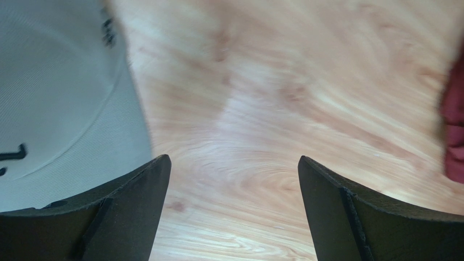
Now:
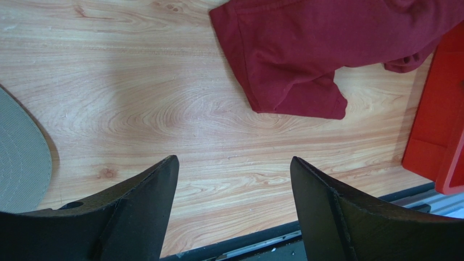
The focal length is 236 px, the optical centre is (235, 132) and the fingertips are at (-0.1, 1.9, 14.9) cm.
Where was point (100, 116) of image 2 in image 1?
[197, 160]
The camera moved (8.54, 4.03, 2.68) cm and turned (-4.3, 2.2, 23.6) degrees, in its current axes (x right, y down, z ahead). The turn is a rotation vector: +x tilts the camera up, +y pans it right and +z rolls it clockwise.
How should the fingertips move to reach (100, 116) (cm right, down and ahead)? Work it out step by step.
Same point in image 1: (197, 160)
Lens distortion: small
Corrected for the turn = (197, 160) rotated by (4.3, -2.2, -23.6) degrees = (199, 157)
Disparity in x = 199 - 100 = 99 px
Pixels from centre = 199 - 235 = -36 px
Depth = (focal length × move right - pixels from centre × move ahead) / disparity = (236 × 8.54 - (-36) × 2.68) / 99 = (2015.44 - (-96.48)) / 99 = 2111.92 / 99 = 21.3 cm
Right of the camera = (x - centre x) × depth / focal length = (100 - 235) × 21.3 / 236 = -12.2 cm
Down from the camera = (y - centre y) × depth / focal length = (116 - 132) × 21.3 / 236 = -1.4 cm
Offset = (right, down, depth) - fingertips = (-12.2, -1.4, 21.3) - (-0.1, 1.9, 14.9) = (-12.1, -3.3, 6.4) cm
If I closed now, would that point be between the fingertips? no
